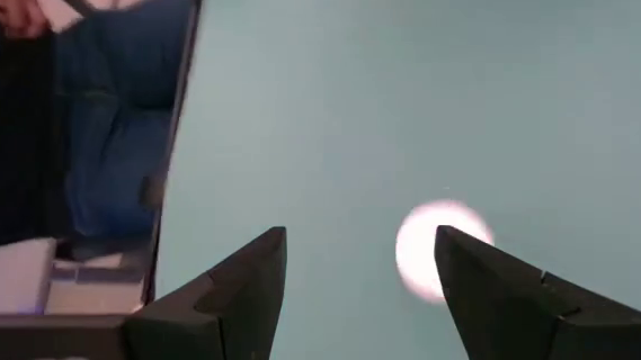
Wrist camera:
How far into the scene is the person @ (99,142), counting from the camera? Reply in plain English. I'd say 17.8 inches.
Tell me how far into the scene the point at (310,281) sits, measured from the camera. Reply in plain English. That's 9.3 inches.
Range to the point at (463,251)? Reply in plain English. Approximately 3.4 inches.
